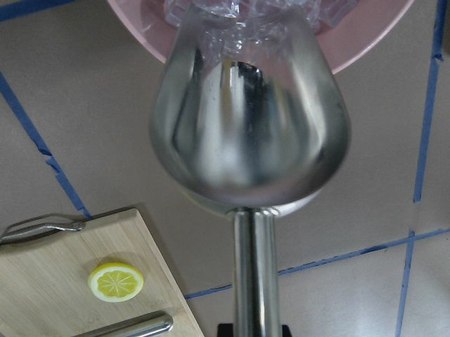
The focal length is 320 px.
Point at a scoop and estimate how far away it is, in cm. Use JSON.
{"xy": [250, 131], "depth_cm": 13.2}
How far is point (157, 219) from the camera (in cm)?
38.6
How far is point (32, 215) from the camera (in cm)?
35.9
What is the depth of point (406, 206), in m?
0.430
